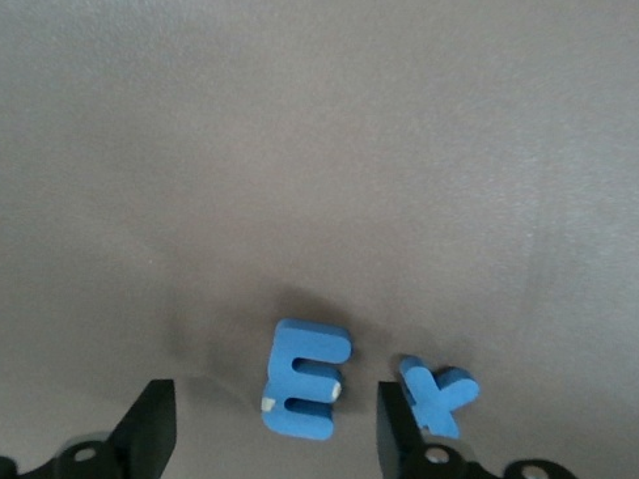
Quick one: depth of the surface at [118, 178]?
Its depth is about 148mm.
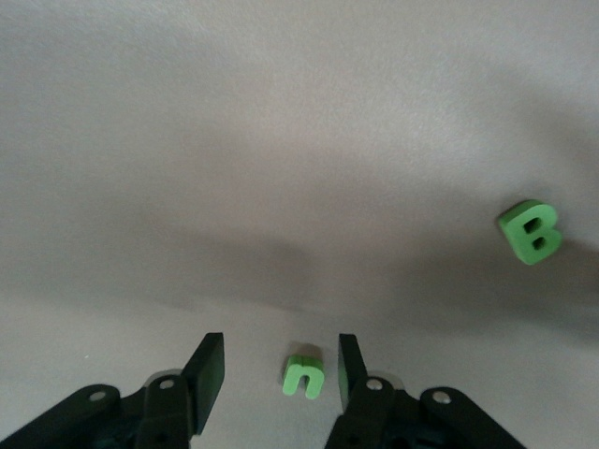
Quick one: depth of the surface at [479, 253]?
Its depth is about 200mm.
